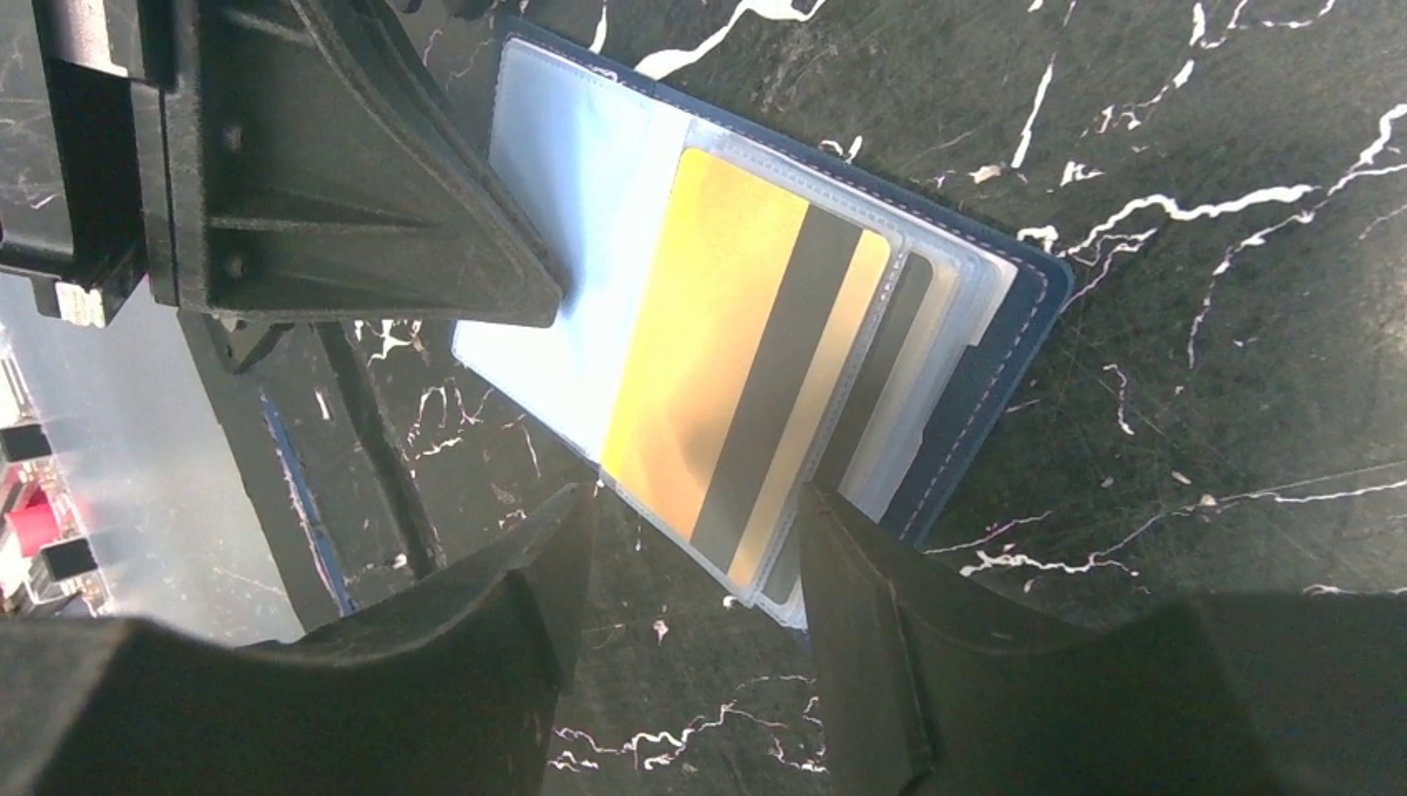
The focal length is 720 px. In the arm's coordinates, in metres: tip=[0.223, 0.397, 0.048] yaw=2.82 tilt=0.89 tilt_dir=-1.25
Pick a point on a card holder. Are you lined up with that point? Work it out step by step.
Card holder: at (798, 330)
Spot straight below the gripper: (737, 478)
Error right in the image ≈ 0.016 m
Error up in the image ≈ 0.034 m
Image right, in the arm's axes = (cos(yaw), sin(yaw)) = (cos(2.82), sin(2.82)) = (-0.949, 0.316)
Image up, in the arm's axes = (-sin(yaw), cos(yaw)) = (-0.316, -0.949)
Move = error right × image right + error up × image up = 0.016 × (-0.949, 0.316) + 0.034 × (-0.316, -0.949) = (-0.026, -0.027) m
New position = tip + move = (0.223, 0.397) + (-0.026, -0.027) = (0.197, 0.370) m
Distance to move = √((-0.026)² + (-0.027)²) = 0.037 m
Lined up (within 0.02 m)? 0.037 ≥ 0.02, so no
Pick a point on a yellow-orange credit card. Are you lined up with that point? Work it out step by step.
Yellow-orange credit card: at (769, 269)
Spot straight below the gripper: (737, 478)
Error right in the image ≈ 0.009 m
Error up in the image ≈ 0.046 m
Image right, in the arm's axes = (cos(yaw), sin(yaw)) = (cos(2.82), sin(2.82)) = (-0.949, 0.316)
Image up, in the arm's axes = (-sin(yaw), cos(yaw)) = (-0.316, -0.949)
Move = error right × image right + error up × image up = 0.009 × (-0.949, 0.316) + 0.046 × (-0.316, -0.949) = (-0.023, -0.041) m
New position = tip + move = (0.223, 0.397) + (-0.023, -0.041) = (0.200, 0.356) m
Distance to move = √((-0.023)² + (-0.041)²) = 0.047 m
Lined up (within 0.02 m)? 0.047 ≥ 0.02, so no
